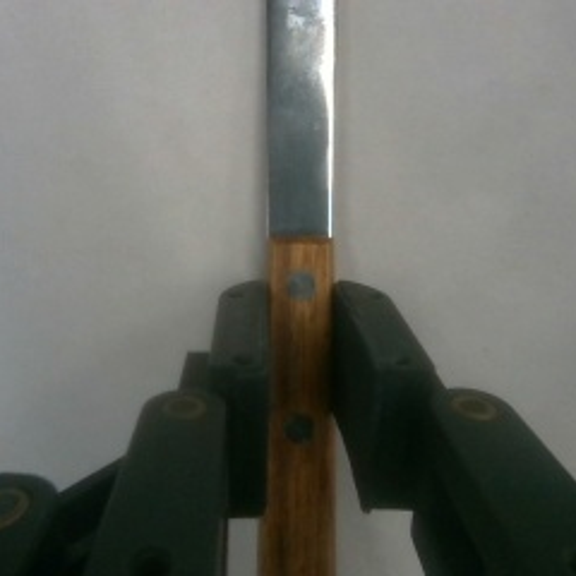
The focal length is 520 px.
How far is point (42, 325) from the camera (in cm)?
11.2
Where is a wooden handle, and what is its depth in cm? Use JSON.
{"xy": [298, 522], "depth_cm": 8.6}
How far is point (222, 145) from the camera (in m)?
0.113
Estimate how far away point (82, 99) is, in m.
0.112
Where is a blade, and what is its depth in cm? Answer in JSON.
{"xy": [291, 152], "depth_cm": 9.3}
